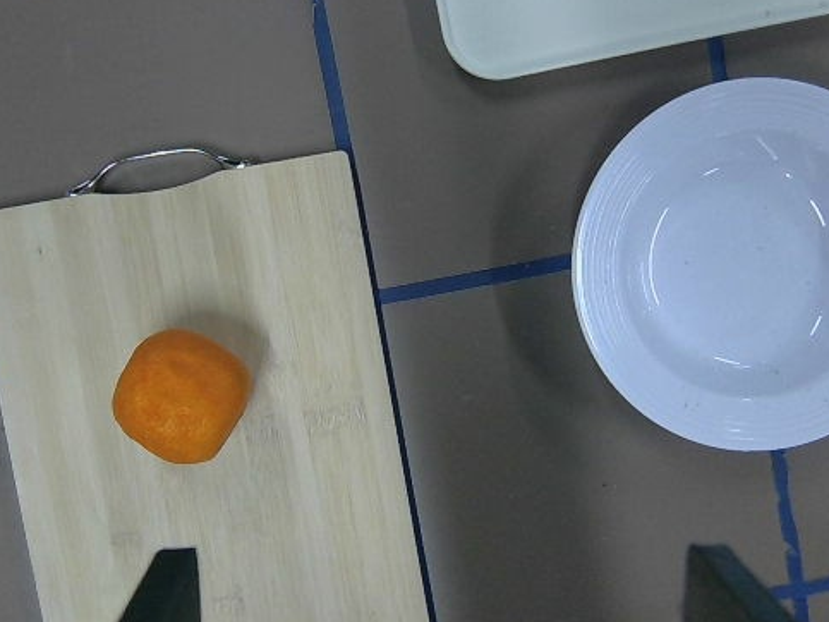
[INFO] end effector lateral offset to the orange @ (182, 397) (cm): 11.8 to the left
[INFO] the orange @ (182, 397) along-axis distance ahead of gripper (cm): 27.0
